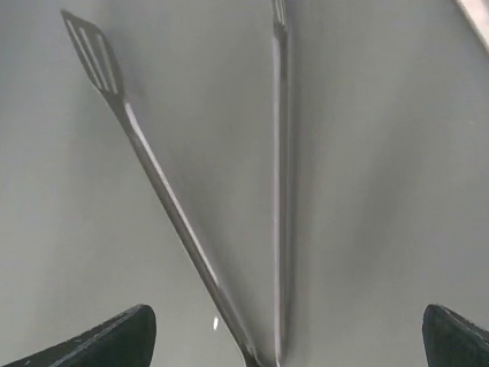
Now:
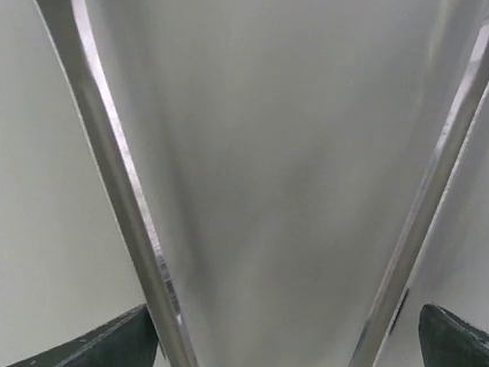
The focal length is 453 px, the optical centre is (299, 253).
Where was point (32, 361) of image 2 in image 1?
on the gripper
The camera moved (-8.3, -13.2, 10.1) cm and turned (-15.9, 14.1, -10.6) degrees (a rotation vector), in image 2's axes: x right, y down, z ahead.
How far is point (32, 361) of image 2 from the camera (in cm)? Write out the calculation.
In image 1: it moves with the camera, so can't triangulate
Depth ≈ 9.4 cm
